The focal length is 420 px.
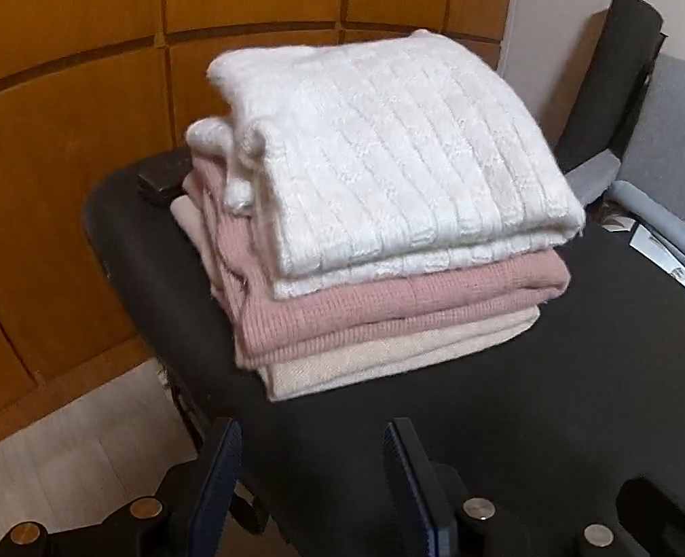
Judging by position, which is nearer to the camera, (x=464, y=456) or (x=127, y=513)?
(x=127, y=513)

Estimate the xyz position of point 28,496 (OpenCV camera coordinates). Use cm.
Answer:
(-66.5, 45.3, 60.9)

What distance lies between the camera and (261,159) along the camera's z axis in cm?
24.9

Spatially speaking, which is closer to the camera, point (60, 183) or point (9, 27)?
point (9, 27)

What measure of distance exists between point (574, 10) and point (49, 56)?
141.3 cm

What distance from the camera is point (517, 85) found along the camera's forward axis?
129.6 cm

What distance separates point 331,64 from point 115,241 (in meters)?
0.273

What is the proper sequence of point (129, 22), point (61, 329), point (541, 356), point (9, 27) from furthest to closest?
point (61, 329), point (129, 22), point (9, 27), point (541, 356)

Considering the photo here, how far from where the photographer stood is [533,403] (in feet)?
0.887

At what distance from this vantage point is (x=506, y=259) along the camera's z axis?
0.291 metres

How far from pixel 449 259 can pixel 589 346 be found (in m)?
0.168

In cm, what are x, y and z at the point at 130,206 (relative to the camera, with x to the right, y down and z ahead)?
(-23.3, -8.4, 41.6)

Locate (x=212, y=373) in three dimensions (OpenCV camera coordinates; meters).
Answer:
(-0.091, 0.066, 0.275)

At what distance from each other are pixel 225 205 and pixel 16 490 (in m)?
0.869

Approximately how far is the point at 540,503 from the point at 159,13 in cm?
76.5

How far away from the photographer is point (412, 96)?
0.288 metres

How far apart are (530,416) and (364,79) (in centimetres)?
27.1

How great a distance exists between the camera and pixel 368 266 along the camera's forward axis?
25.1 centimetres

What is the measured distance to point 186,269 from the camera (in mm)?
342

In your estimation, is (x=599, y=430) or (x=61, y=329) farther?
(x=61, y=329)

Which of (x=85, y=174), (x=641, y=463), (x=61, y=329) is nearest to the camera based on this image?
(x=641, y=463)

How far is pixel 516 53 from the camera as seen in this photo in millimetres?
1238

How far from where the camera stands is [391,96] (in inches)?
11.21
